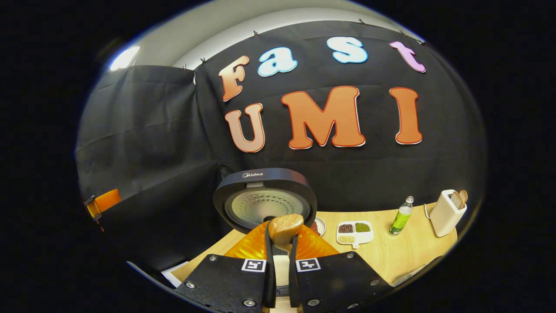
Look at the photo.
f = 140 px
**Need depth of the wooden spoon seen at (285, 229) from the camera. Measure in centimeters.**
10.5 cm

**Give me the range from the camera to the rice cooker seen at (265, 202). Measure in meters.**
0.315 m

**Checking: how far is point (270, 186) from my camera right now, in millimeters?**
248 mm

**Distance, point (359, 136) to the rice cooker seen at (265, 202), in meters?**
0.512 m

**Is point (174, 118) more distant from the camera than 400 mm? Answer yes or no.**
yes

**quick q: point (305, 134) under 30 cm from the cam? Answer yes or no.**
no

